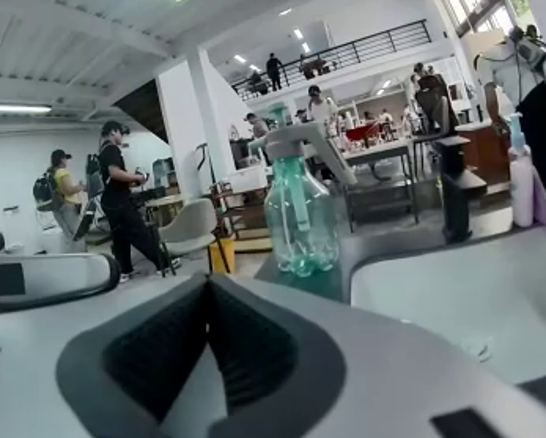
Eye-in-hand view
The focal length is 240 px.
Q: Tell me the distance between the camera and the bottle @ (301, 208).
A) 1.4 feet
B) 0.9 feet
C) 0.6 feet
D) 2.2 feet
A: A) 1.4 feet
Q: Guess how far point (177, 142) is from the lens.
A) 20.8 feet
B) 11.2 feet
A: B) 11.2 feet
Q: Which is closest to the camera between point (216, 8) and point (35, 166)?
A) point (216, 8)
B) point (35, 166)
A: A) point (216, 8)
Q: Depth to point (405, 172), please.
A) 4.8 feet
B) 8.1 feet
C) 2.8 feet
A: B) 8.1 feet
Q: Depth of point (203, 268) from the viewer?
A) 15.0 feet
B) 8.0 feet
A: B) 8.0 feet
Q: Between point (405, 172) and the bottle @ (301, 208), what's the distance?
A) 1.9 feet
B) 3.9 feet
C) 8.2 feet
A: C) 8.2 feet
